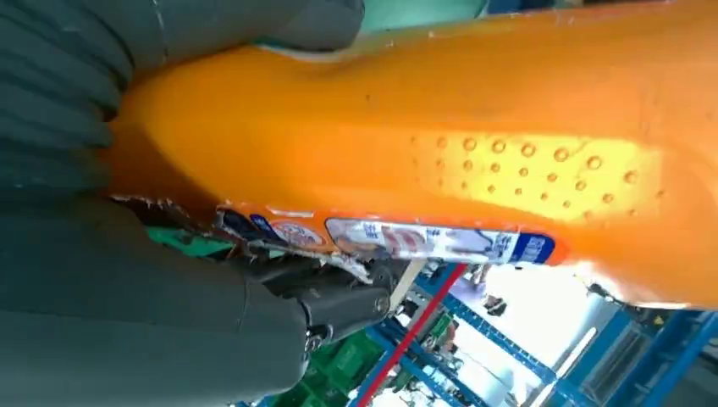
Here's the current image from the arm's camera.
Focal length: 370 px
> How far from the camera would you say point (x=395, y=20) is (inches)?
19.9in
